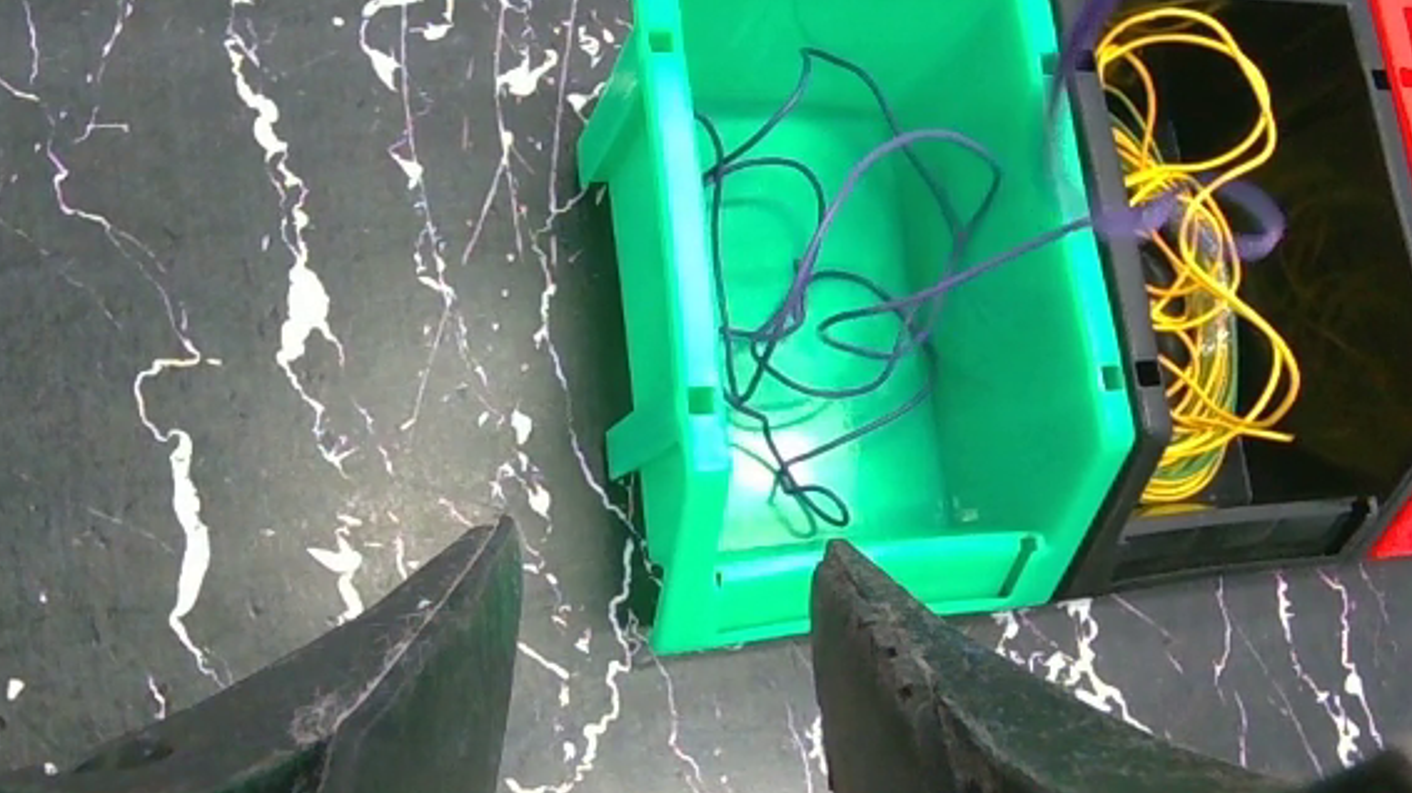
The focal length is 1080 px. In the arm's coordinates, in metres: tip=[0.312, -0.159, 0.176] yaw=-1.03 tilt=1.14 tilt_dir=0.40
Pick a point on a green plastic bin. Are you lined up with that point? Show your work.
Green plastic bin: pixel (976, 485)
Spot straight below the gripper: (495, 616)
Offset right in the image ≈ 0.140 m
Offset up in the image ≈ 0.042 m
Image right, in the arm's axes = (cos(yaw), sin(yaw)) = (cos(-1.03), sin(-1.03)) = (0.515, -0.857)
Image up, in the arm's axes = (-sin(yaw), cos(yaw)) = (0.857, 0.515)
Move = offset right × image right + offset up × image up = 0.140 × (0.515, -0.857) + 0.042 × (0.857, 0.515) = (0.108, -0.098) m
New position = tip + move = (0.312, -0.159) + (0.108, -0.098) = (0.420, -0.257) m
Distance to move = √(0.108² + (-0.098)²) = 0.146 m
Lined up (within 0.02 m)? 0.146 ≥ 0.02, so no
